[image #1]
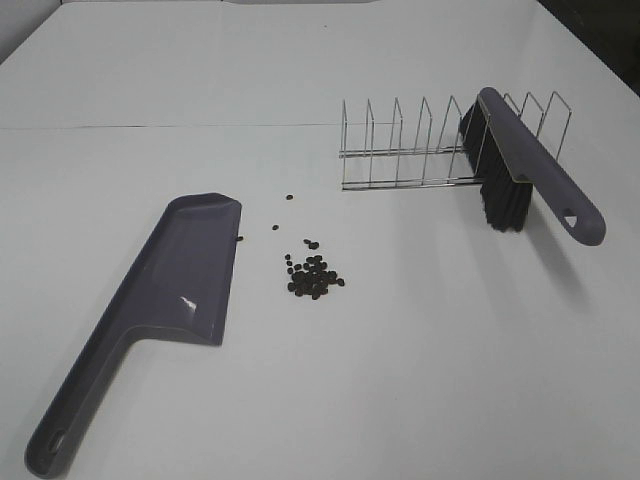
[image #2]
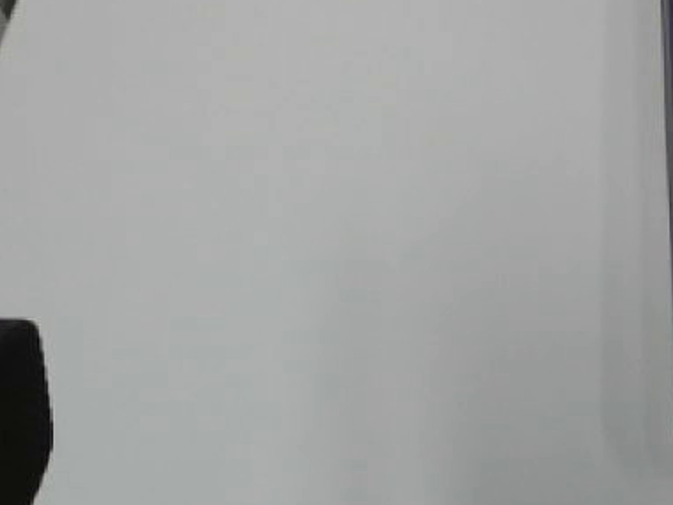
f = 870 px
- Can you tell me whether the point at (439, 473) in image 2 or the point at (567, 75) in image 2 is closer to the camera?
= point at (439, 473) in image 2
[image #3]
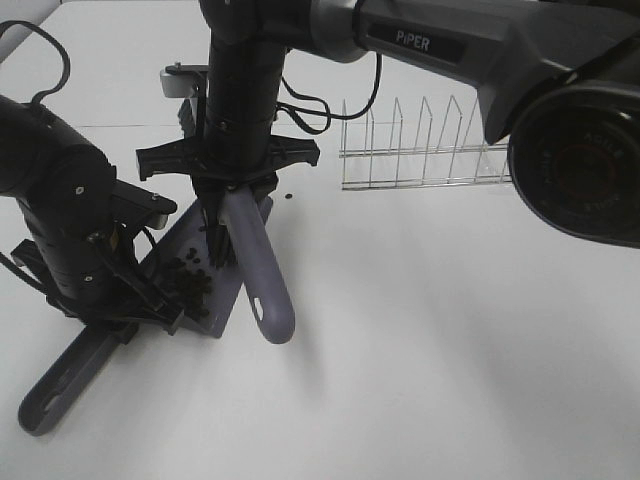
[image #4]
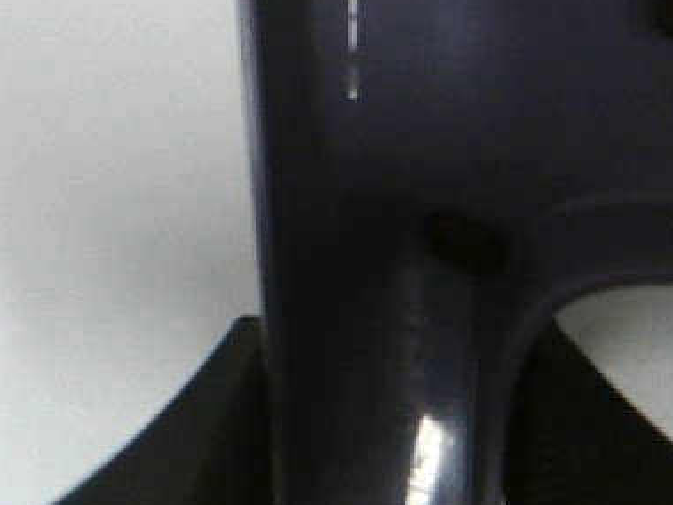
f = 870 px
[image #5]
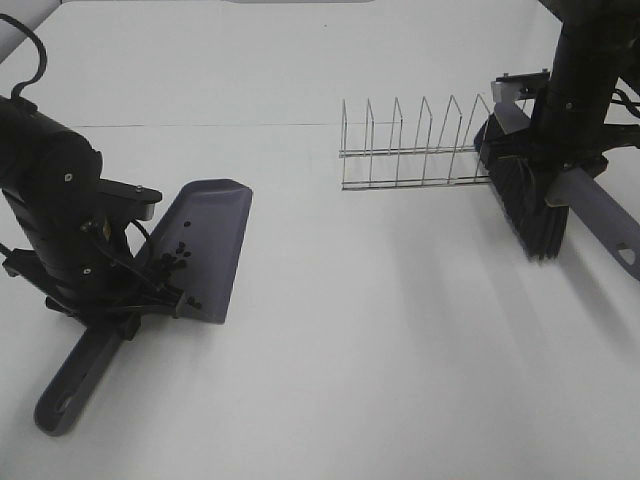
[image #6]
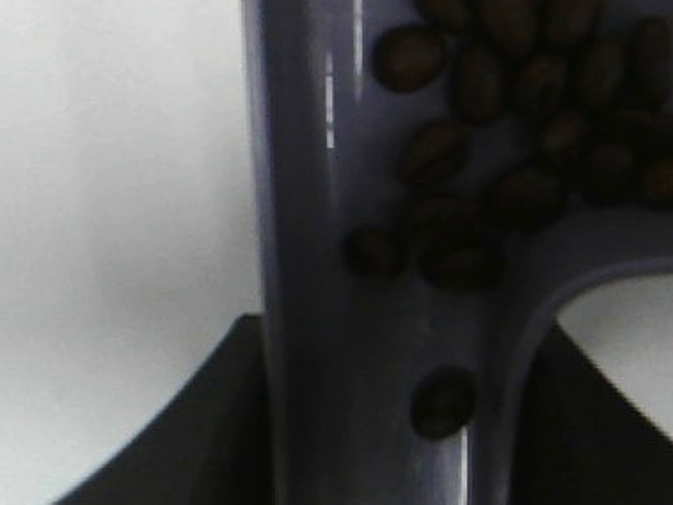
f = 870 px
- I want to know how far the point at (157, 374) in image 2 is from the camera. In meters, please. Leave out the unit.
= 0.416
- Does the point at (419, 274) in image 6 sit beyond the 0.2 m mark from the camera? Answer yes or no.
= no
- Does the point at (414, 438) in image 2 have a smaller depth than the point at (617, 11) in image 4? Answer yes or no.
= no
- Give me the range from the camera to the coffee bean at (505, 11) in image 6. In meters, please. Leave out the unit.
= 0.117
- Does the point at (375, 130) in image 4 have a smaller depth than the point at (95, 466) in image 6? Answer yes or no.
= yes
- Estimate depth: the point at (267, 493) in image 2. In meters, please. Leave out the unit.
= 0.384
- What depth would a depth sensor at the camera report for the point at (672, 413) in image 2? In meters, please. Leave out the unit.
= 0.376
